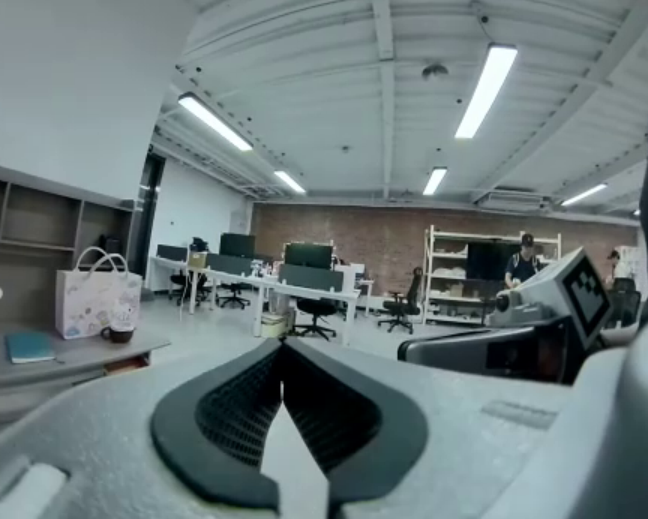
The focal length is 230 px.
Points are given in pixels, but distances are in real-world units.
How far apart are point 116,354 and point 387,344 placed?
3333 millimetres

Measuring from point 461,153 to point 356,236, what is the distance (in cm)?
281.7

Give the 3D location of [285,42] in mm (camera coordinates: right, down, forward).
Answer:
(-249, -1789, 1355)

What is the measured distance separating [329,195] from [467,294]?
12.342 feet

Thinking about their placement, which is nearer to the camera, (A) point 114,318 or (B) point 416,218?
(A) point 114,318

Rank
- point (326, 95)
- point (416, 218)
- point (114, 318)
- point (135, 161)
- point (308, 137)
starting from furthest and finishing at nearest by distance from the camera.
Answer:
point (416, 218) → point (308, 137) → point (326, 95) → point (135, 161) → point (114, 318)

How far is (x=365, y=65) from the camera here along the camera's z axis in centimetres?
137.5

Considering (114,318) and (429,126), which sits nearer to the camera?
(114,318)

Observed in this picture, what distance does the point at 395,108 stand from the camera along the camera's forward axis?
2.248 meters

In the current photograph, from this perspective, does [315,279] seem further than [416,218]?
No

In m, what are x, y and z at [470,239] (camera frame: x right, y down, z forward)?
(3.150, -0.363, 4.555)

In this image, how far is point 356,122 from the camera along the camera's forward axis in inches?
101.65

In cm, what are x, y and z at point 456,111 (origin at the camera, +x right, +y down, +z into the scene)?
(158.6, -161.7, 213.4)

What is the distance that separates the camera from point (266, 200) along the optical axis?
5.366 m

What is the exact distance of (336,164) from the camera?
394.9 cm

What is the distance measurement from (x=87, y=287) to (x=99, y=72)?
103.3cm

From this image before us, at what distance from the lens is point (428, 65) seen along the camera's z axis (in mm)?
1294

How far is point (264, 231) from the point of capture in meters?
5.626

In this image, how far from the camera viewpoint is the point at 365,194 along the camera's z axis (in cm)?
520.8

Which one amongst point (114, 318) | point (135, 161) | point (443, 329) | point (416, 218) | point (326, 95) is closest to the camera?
point (114, 318)

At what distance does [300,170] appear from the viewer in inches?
171.74

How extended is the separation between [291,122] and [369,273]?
12.061 ft

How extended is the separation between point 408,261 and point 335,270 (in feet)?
10.003
